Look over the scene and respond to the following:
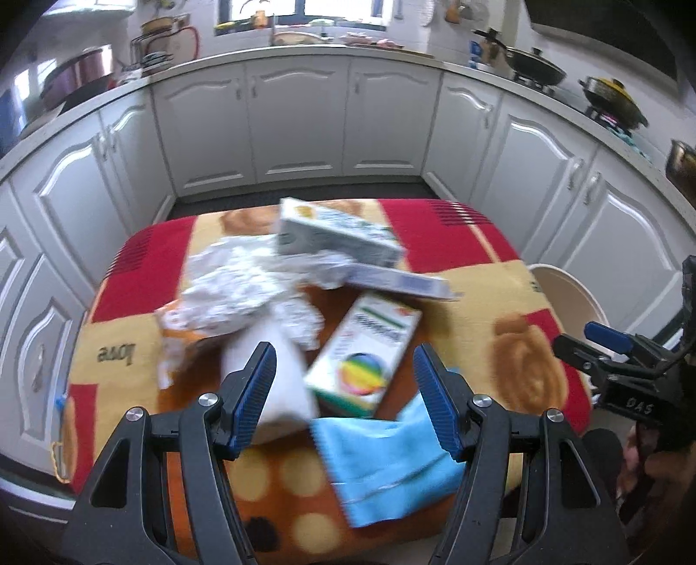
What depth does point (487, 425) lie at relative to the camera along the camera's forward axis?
2.46 inches

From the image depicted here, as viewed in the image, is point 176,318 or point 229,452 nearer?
point 229,452

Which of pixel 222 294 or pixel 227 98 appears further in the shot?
pixel 227 98

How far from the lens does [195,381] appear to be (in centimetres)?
19.4

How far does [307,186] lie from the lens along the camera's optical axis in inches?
54.08

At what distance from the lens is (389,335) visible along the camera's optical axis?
0.206 meters

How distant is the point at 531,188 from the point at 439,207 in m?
0.618

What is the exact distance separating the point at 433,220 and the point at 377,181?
1195 millimetres

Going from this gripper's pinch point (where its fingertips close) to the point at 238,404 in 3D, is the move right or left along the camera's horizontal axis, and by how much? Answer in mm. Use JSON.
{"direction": "left", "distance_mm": 34}

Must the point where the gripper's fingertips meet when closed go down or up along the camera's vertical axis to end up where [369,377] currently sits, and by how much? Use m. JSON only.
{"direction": "down", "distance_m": 0.031}

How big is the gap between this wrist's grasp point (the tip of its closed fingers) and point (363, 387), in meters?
0.060

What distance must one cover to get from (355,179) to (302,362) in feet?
4.540

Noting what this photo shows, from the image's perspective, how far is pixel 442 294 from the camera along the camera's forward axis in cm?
22.0

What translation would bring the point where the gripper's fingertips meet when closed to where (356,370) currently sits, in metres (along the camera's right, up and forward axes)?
(0.009, -0.027, 0.054)

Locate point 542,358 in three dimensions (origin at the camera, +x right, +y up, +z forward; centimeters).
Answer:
(21.2, -8.0, 22.1)

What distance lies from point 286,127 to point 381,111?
0.472 meters

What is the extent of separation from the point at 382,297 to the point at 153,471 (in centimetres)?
20.7

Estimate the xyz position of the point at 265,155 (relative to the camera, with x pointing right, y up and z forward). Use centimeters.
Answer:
(-39.2, 64.1, 118.9)

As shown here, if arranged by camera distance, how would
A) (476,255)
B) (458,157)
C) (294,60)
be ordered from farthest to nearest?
1. (458,157)
2. (294,60)
3. (476,255)

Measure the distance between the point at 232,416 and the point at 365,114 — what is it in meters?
1.369

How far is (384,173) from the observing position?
1.410 m

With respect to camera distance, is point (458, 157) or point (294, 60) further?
point (458, 157)

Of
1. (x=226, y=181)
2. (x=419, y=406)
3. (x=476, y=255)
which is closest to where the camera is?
(x=419, y=406)

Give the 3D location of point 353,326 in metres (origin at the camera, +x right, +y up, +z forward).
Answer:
(0.007, -0.034, 0.209)

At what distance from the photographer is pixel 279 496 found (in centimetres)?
14.1

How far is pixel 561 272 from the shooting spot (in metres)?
0.414

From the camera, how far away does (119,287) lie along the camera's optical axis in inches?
9.92
